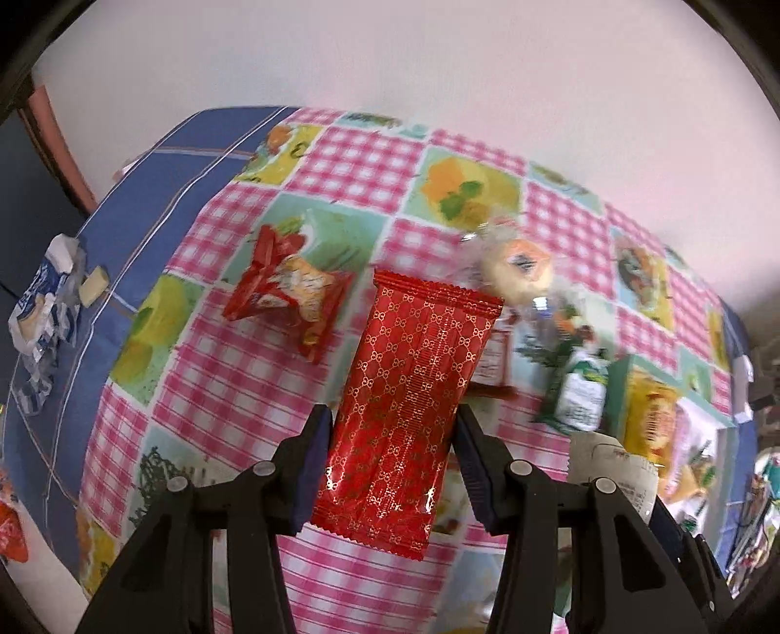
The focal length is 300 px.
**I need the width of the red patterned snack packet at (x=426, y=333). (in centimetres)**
Approximately 4.4 centimetres.

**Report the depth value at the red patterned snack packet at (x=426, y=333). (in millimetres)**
Approximately 121 millimetres.

